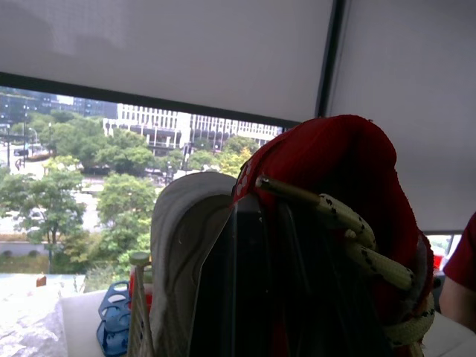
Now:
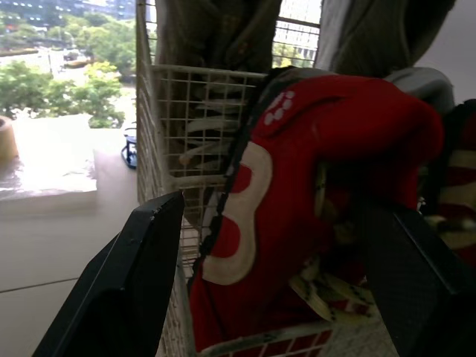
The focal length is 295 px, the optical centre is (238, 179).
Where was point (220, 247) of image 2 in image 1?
out of view
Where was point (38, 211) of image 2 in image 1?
out of view
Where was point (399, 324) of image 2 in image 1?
on the gripper
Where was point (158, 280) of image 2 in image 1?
on the gripper
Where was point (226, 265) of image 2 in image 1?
out of view
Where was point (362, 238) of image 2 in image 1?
on the gripper
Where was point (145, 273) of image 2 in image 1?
on the gripper
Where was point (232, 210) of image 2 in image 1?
out of view
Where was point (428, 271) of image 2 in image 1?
on the gripper
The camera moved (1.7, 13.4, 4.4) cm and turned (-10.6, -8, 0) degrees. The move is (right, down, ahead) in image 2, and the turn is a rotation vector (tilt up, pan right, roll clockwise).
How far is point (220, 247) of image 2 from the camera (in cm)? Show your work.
In image 1: out of view, so can't triangulate
Estimated depth ≈ 12.4 cm
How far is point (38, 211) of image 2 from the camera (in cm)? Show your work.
In image 1: out of view, so can't triangulate
Estimated depth ≈ 37.5 cm
